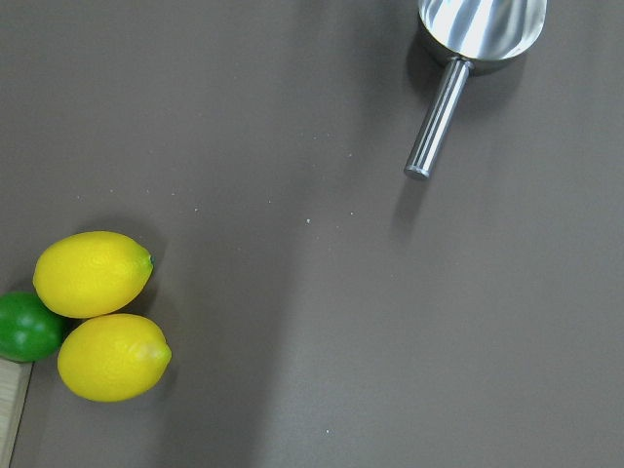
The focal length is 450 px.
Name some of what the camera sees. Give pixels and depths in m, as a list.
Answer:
- scoop (478, 29): 0.354 m

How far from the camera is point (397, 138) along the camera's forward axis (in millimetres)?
376

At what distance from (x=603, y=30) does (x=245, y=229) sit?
33.7cm

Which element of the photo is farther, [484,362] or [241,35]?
[241,35]

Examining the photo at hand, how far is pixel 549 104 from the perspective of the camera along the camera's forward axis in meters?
0.368

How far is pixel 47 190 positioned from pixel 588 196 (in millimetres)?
457

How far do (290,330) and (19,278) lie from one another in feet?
0.796

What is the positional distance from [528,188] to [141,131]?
12.99 inches

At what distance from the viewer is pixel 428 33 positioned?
0.335 metres

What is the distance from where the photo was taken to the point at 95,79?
1.305 feet

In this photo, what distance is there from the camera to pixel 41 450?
38.7 cm

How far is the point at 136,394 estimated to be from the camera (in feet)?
1.114

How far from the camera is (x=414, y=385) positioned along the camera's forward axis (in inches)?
14.46

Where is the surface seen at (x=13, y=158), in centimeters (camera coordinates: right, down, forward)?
(-26.7, -6.6, 40.0)

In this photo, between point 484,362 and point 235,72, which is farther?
point 235,72

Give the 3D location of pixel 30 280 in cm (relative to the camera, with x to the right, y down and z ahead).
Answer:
(-24.8, 4.2, 39.5)

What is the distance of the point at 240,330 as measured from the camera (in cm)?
37.9
